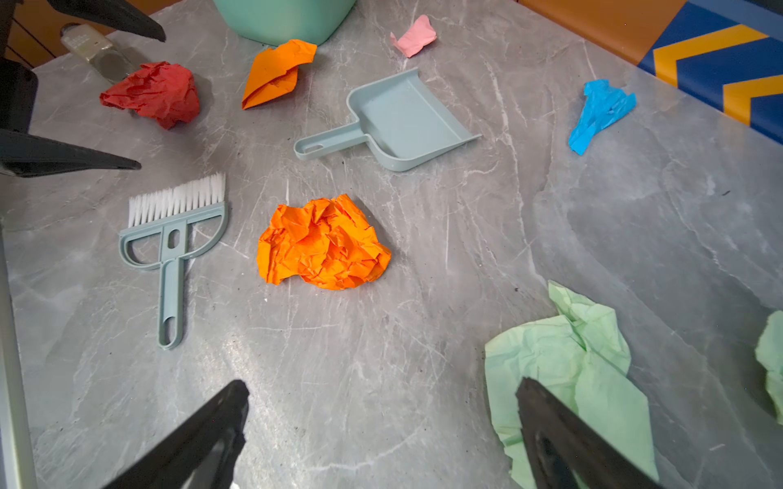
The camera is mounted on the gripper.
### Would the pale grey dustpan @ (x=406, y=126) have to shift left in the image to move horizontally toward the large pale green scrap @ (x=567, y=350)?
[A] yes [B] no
B

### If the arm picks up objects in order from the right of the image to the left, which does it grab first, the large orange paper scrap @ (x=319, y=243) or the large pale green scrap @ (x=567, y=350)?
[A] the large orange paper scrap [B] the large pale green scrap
B

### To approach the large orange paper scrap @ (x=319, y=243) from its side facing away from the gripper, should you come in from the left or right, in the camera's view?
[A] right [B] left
B

